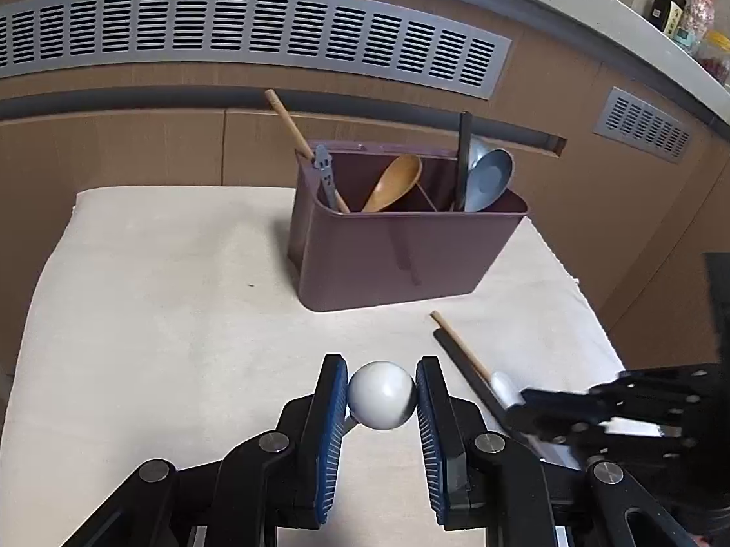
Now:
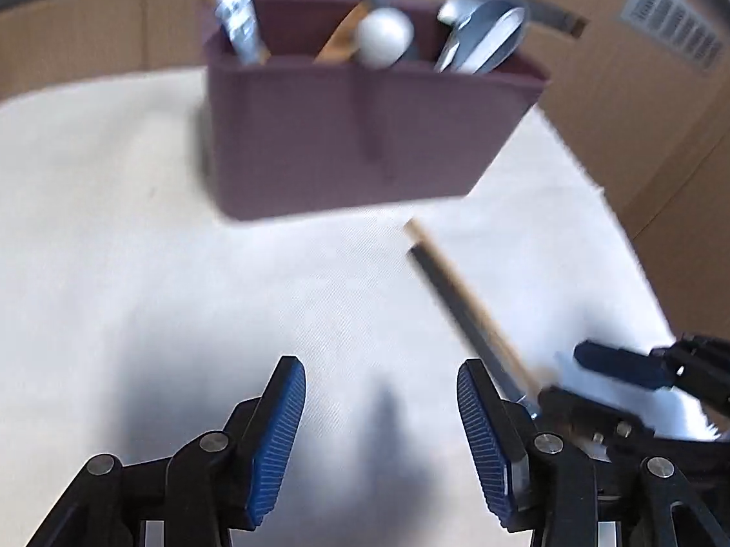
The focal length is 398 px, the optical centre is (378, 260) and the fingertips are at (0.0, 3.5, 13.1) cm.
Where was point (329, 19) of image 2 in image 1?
[377, 168]
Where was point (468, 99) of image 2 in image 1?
[472, 228]
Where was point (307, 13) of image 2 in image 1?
[362, 163]
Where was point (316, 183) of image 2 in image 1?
[370, 287]
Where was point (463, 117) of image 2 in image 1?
[468, 240]
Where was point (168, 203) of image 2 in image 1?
[264, 297]
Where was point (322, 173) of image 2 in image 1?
[375, 280]
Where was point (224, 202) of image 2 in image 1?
[305, 299]
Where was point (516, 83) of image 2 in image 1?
[506, 214]
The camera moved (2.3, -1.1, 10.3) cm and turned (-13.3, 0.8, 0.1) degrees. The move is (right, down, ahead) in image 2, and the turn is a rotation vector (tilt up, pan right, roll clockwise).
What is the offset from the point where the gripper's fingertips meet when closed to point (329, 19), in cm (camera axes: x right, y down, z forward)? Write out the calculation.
In image 1: (377, 168)
Lens distortion: too large to triangulate
Estimated depth ≈ 19.4 cm
Right of the camera ≈ -2.8 cm
Down from the camera ≈ -13.7 cm
Offset = (right, down, depth) − fingertips = (-2.8, -13.7, 19.4) − (0.0, 3.5, 13.1) = (-2.8, -17.2, 6.3) cm
If I closed now, would that point be between the fingertips? no
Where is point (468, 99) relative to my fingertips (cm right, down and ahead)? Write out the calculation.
In image 1: (472, 228)
Lens distortion: too large to triangulate
Estimated depth ≈ 18.7 cm
Right of the camera ≈ 4.6 cm
Down from the camera ≈ -8.2 cm
Offset = (right, down, depth) − fingertips = (4.6, -8.2, 18.7) − (0.0, 3.5, 13.1) = (4.6, -11.7, 5.6) cm
If I closed now, would that point be between the fingertips? no
